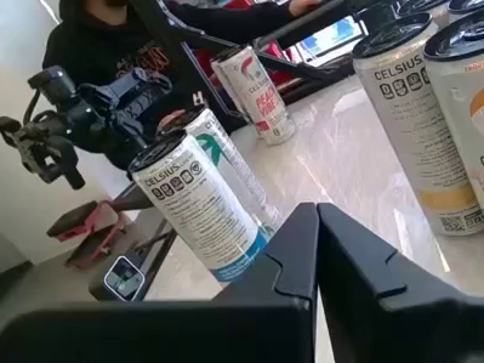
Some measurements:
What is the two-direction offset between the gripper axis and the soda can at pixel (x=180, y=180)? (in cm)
Left 9.0 centimetres / down 7.1 centimetres.
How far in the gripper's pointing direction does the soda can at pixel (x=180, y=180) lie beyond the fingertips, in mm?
~179 millimetres.
